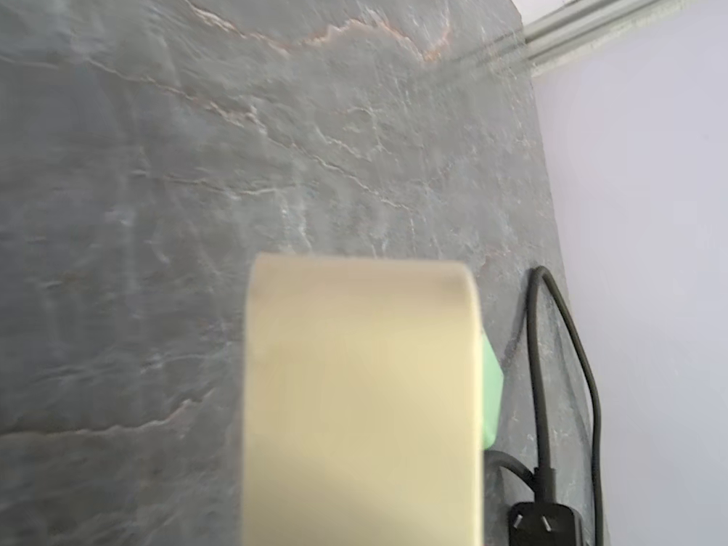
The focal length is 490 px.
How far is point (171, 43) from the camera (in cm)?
13.0
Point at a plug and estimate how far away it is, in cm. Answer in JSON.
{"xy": [544, 524], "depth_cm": 24.4}
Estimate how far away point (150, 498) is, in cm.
10.6
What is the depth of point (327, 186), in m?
0.18
